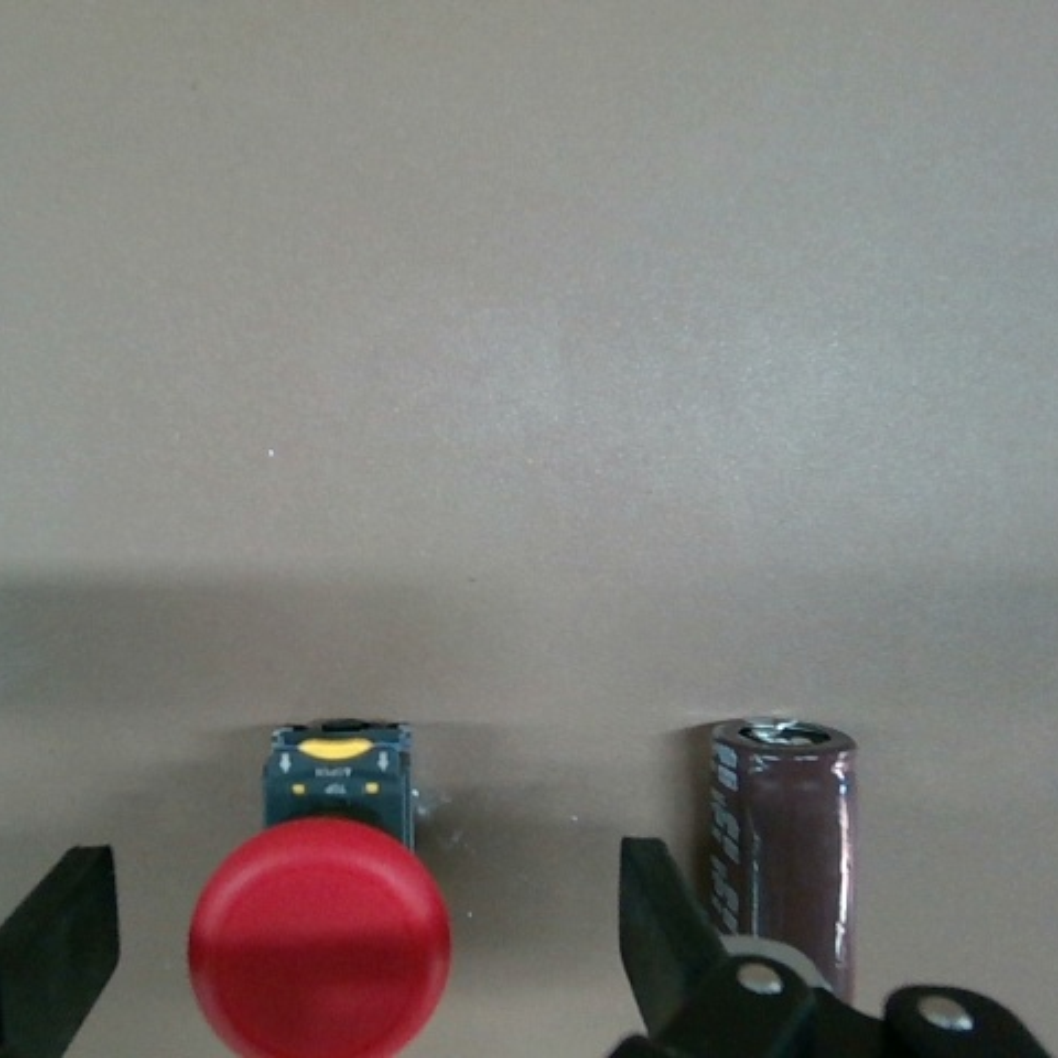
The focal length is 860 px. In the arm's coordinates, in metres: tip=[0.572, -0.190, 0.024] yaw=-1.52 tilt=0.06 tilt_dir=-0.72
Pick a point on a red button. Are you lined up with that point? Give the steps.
Red button: pixel (320, 937)
Going straight down, the gripper lands at: (372, 861)
Gap right in the picture ≈ -0.006 m
Gap up in the picture ≈ 0.007 m, after correcting for the viewing angle (in raw pixels, the point is below the landing spot)
Picture right, in the arm's axes = (cos(yaw), sin(yaw)) = (cos(-1.52), sin(-1.52)) = (0.051, -0.999)
Picture up, in the arm's axes = (-sin(yaw), cos(yaw)) = (0.999, 0.051)
Move = gap right × picture right + gap up × picture up = -0.006 × (0.051, -0.999) + 0.007 × (0.999, 0.051) = (0.007, 0.006) m
Goal = tip + move = (0.572, -0.190) + (0.007, 0.006) = (0.579, -0.184) m
Length of the move = √(0.007² + 0.006²) = 0.009 m
Lined up (within 0.02 m)? 0.009 < 0.02, so yes
